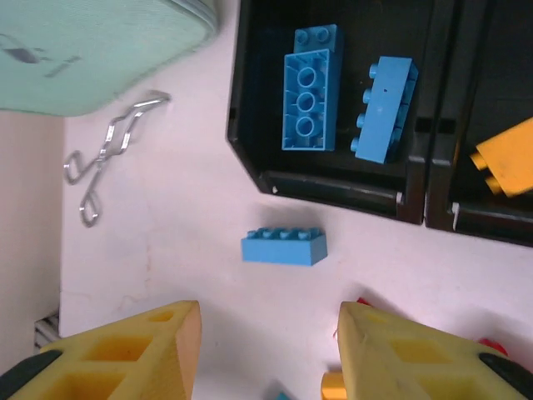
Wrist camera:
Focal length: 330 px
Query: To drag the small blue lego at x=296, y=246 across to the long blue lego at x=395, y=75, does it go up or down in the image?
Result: Up
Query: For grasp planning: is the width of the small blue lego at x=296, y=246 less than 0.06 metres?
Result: Yes
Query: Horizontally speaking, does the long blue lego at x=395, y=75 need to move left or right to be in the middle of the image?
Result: Left
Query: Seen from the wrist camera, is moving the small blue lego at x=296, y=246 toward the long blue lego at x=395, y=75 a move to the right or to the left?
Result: Right
